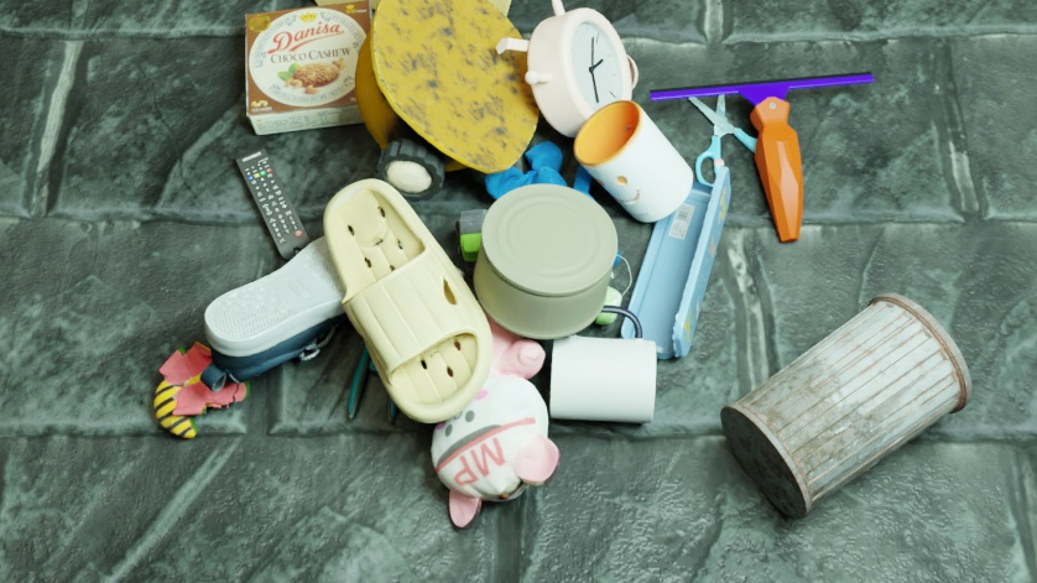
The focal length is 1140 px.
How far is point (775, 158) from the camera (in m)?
1.184
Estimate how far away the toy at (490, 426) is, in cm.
107.1
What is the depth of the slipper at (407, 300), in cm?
104.4
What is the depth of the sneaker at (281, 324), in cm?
112.0
